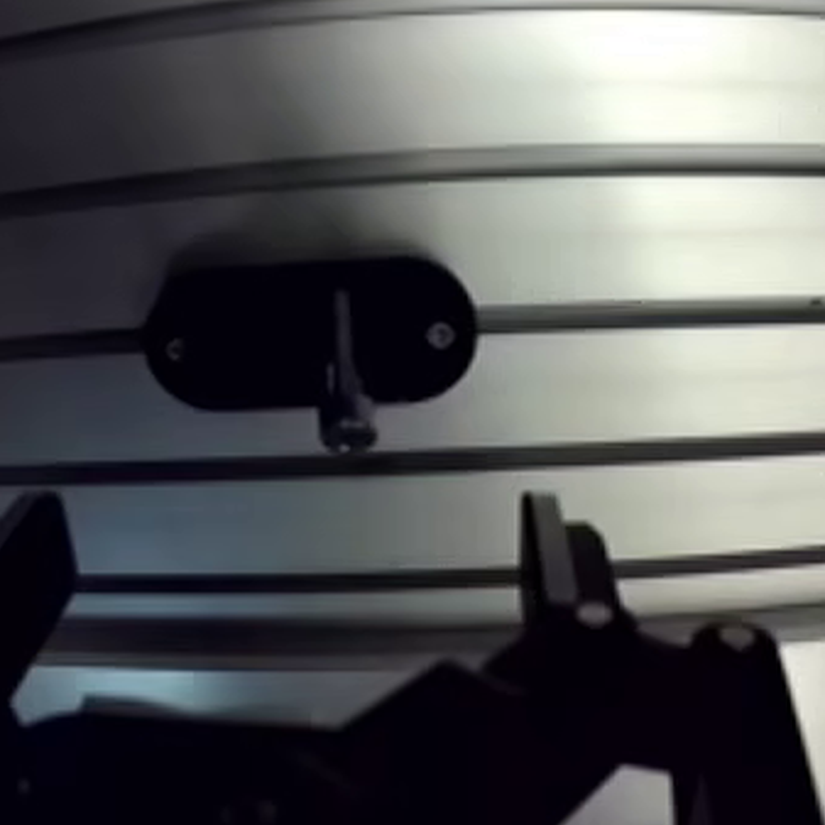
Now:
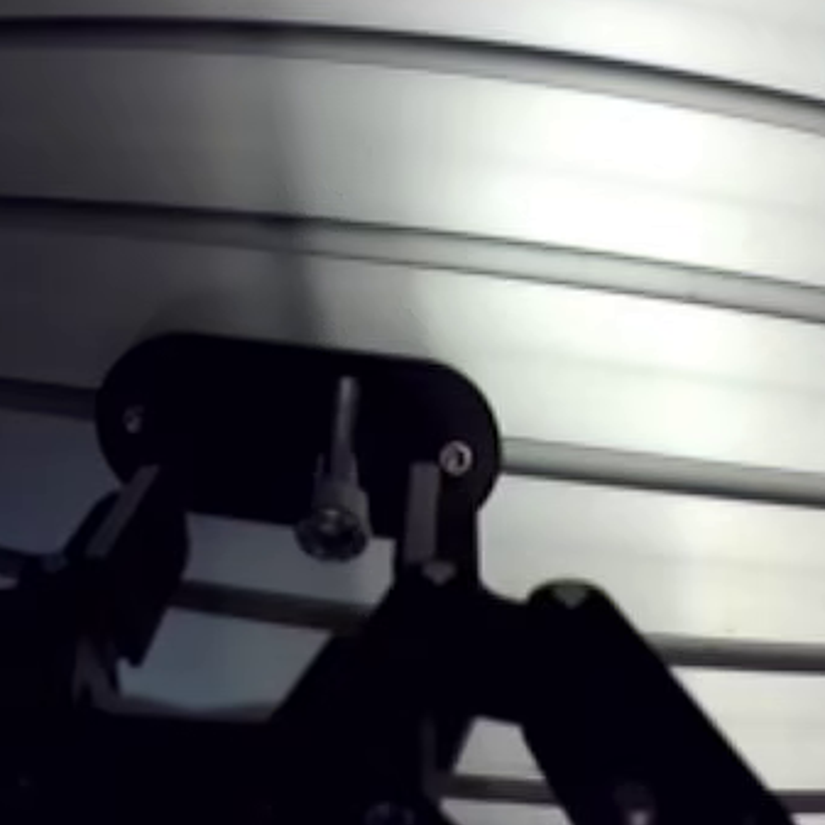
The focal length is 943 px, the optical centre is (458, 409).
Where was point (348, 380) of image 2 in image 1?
[342, 293]
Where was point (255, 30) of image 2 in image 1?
[207, 6]
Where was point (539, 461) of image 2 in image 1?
[512, 319]
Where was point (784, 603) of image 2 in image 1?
[738, 403]
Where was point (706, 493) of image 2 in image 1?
[659, 322]
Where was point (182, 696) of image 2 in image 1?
[263, 548]
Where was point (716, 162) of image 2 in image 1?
[630, 54]
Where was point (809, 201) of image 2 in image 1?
[718, 74]
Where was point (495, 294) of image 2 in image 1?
[457, 195]
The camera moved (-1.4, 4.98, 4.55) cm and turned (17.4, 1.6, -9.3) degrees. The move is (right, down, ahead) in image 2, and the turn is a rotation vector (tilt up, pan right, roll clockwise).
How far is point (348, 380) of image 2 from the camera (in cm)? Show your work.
In image 1: (342, 293)
Lens distortion: small
With the camera's turn undone = (342, 293) rotated by (-17.4, -1.6, 9.3) degrees = (311, 561)
Disparity in y = 561 − 380 = 181 px
Pixels from centre = 561 − 409 = 152 px
Depth = (focal length × move down − pixels from centre × move ahead) ÷ disparity = (943 × 4.98 − 152 × 4.55) ÷ 181 = (4696.14 − 691.6) ÷ 181 = 4004.54 ÷ 181 = 22.1 cm
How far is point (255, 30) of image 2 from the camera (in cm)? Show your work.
In image 1: (207, 6)
Lens distortion: too large to triangulate
Depth ≈ 22.7 cm
